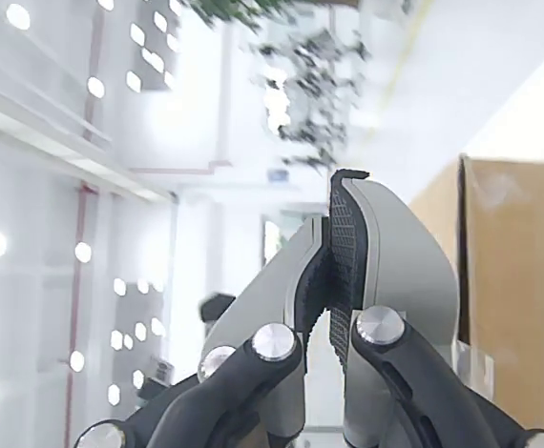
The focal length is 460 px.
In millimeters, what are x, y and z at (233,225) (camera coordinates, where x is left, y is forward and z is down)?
(513, 6450, 95)

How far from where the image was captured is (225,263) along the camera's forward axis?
21.066 feet

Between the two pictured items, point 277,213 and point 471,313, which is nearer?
point 471,313

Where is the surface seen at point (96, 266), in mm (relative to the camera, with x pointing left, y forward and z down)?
(2255, 6423, 602)

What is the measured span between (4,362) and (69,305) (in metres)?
1.164

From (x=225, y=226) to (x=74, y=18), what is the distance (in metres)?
3.321

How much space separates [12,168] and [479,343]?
612.8cm

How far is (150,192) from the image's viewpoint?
21.061 feet

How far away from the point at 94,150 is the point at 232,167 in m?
1.713

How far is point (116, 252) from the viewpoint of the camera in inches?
262.62

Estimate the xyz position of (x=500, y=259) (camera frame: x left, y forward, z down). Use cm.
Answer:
(-12.1, 23.8, 2.2)

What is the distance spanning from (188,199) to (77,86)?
1.983 meters

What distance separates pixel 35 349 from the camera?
5.742 m

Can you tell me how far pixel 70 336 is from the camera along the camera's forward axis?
6361 mm

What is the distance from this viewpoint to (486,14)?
213.3cm

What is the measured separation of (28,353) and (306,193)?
3717 mm

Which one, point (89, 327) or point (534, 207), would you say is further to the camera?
point (89, 327)

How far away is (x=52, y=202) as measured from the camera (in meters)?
6.132

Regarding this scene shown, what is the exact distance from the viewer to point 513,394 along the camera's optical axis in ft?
0.744

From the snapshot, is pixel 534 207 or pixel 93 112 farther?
pixel 93 112

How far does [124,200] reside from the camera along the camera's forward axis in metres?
6.756
